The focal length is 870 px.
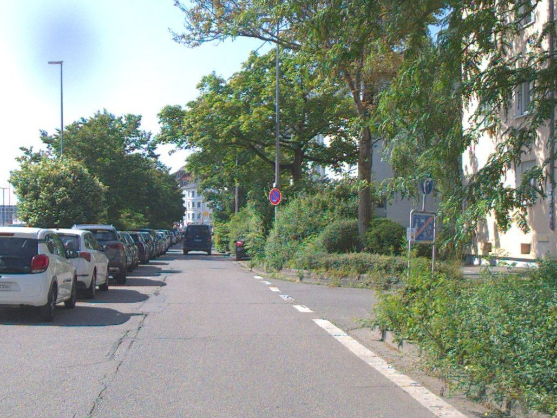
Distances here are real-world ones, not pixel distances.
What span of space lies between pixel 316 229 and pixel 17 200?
1217 centimetres

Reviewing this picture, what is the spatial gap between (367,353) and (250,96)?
84.2ft

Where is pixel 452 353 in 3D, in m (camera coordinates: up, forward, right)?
(-1.44, 9.27, 1.82)

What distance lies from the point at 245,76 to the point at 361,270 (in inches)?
555

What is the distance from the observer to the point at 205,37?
27213mm

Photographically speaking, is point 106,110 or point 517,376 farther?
point 106,110

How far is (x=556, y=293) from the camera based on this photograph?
7.27 metres

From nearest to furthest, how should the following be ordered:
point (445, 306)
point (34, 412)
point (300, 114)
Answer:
point (34, 412), point (445, 306), point (300, 114)

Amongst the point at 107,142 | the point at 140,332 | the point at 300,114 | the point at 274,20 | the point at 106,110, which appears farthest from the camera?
the point at 106,110

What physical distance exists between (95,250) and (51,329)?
6.22 metres

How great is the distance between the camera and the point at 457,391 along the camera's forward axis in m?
7.49

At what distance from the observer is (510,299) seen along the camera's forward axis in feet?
26.4

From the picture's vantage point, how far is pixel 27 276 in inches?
544

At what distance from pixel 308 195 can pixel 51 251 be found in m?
20.0

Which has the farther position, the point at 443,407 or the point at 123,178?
the point at 123,178

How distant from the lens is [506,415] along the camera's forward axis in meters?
7.34

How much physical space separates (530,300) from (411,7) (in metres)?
4.46

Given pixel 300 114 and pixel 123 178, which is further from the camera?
pixel 123 178

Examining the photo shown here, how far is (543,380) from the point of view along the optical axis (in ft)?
23.5

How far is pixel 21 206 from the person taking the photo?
32836 mm

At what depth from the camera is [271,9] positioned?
34.8 ft

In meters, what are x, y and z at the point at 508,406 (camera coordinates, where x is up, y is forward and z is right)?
(-1.63, 7.70, 1.99)

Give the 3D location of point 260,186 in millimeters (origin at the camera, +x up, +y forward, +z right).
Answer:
(857, 34926, -720)
